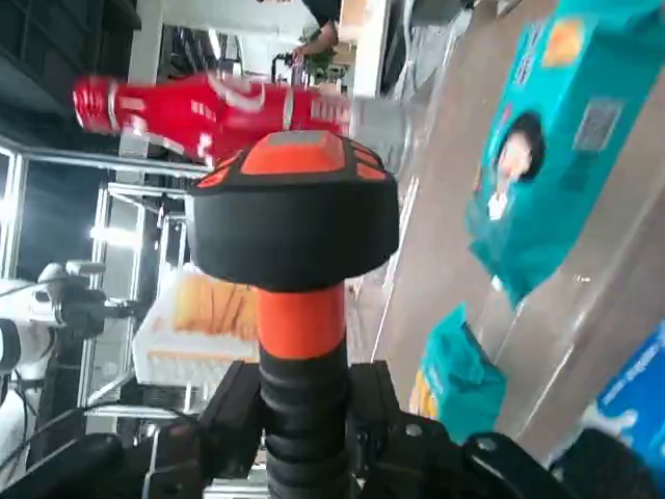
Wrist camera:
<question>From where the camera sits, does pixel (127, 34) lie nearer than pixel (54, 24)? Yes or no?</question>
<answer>No.</answer>
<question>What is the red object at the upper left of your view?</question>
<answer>A red bottle</answer>
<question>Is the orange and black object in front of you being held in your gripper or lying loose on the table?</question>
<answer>It is being held in the gripper.</answer>
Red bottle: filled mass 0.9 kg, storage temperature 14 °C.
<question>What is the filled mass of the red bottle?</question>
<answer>0.9 kg</answer>
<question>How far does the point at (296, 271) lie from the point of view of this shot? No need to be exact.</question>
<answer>Approx. 9 centimetres.</answer>
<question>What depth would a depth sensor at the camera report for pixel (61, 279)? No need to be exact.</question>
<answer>Approx. 76 centimetres.</answer>
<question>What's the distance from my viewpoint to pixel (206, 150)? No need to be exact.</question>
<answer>Approx. 22 centimetres.</answer>
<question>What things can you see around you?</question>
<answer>I can see a red bottle, teal packets, a blue and white package, a bread-like package, an orange and black tool, metal framing and a white robot arm.</answer>
